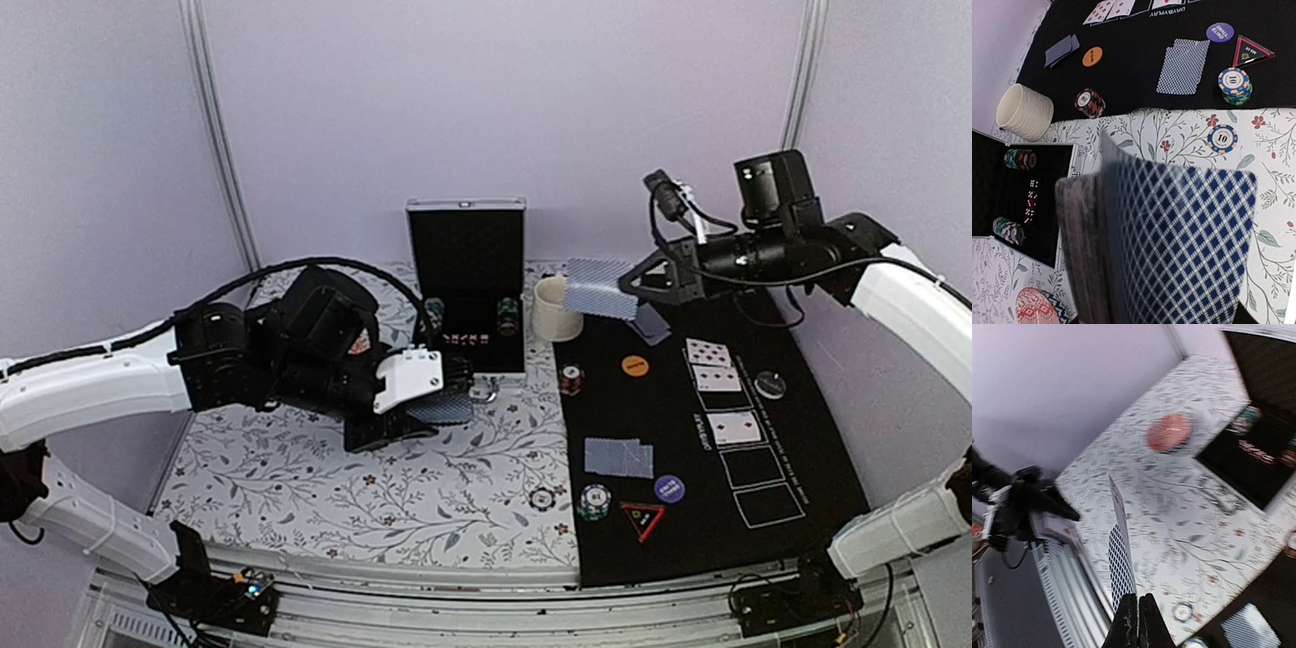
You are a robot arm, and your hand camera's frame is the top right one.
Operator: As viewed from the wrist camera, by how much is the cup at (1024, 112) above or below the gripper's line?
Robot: Up: 1.1 cm.
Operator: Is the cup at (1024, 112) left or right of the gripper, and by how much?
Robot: Left: 25.1 cm.
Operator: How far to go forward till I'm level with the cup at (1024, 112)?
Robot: About 30.5 cm.
